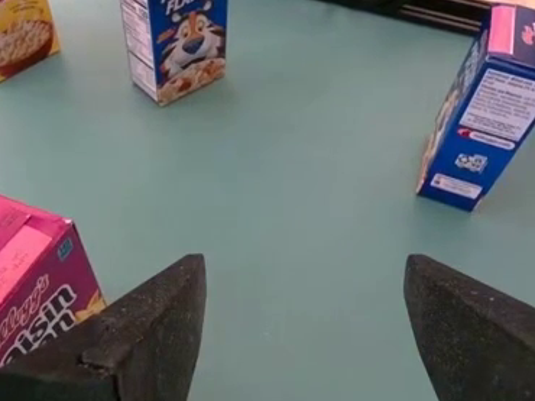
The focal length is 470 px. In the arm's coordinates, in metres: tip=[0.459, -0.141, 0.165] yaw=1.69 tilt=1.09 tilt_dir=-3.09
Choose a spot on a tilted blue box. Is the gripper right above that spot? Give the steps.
Tilted blue box: at (492, 106)
Going straight down, the gripper lands: below the image
Error right in the image ~ 0.132 m
Error up in the image ~ 0.164 m
Image right, in the arm's axes = (cos(yaw), sin(yaw)) = (cos(1.69), sin(1.69)) = (-0.119, 0.993)
Image up, in the arm's axes = (-sin(yaw), cos(yaw)) = (-0.993, -0.119)
Move = error right * image right + error up * image up = 0.132 * (-0.119, 0.993) + 0.164 * (-0.993, -0.119) = (-0.179, 0.112) m
Target = tip + move = (0.459, -0.141) + (-0.179, 0.112) = (0.280, -0.029) m
Length of the move = sqrt((-0.179)**2 + 0.112**2) = 0.211 m
Lined up (within 0.02 m)? 0.211 >= 0.02, so no
